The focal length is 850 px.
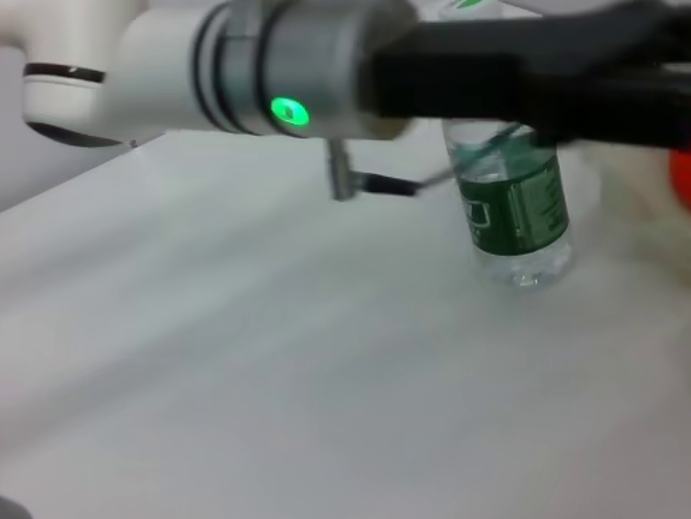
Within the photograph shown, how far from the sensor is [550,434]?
0.432 metres

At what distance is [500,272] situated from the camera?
20.57 inches

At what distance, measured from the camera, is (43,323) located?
66.3cm

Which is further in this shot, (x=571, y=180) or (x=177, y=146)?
(x=177, y=146)

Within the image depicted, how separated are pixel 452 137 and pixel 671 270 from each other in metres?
0.149

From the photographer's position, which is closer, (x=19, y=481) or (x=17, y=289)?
(x=19, y=481)

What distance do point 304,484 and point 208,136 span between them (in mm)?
481

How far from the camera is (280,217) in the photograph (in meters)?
0.684

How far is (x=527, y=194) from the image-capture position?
48.2cm

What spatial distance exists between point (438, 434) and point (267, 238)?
0.260 meters

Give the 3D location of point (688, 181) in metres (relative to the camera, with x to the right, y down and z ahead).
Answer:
(0.202, -0.046, 0.513)

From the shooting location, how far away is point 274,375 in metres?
0.530

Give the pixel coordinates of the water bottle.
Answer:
(513, 210)

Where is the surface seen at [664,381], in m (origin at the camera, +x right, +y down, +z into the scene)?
(0.161, 0.061, 0.439)

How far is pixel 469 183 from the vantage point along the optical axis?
488 millimetres

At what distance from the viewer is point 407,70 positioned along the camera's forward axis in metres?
0.331

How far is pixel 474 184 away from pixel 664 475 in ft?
0.597

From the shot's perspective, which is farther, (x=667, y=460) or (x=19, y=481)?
(x=19, y=481)
